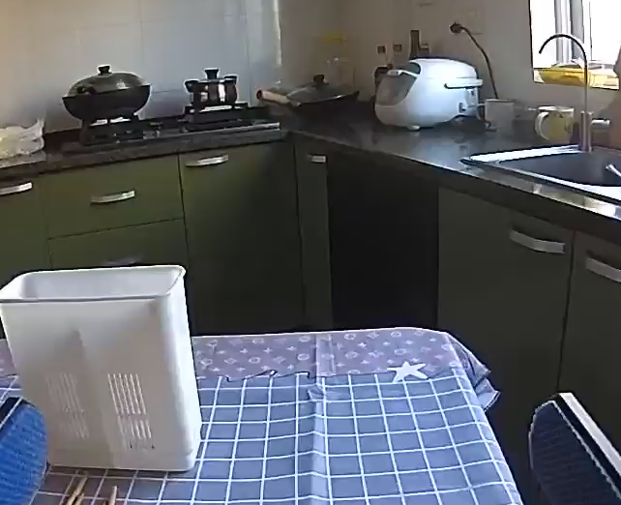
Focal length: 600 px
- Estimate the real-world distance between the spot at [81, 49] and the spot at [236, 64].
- Roughly 0.65 m in a straight line.
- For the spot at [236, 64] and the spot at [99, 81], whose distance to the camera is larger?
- The spot at [236, 64].
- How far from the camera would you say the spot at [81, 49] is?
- The spot at [81, 49] sits about 2.17 m away.
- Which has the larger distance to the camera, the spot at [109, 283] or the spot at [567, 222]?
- The more distant is the spot at [567, 222].
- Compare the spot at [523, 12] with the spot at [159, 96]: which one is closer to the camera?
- The spot at [523, 12] is closest.
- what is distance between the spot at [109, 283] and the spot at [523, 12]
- That's roughly 1.59 m.
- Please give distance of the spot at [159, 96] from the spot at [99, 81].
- roughly 0.44 m
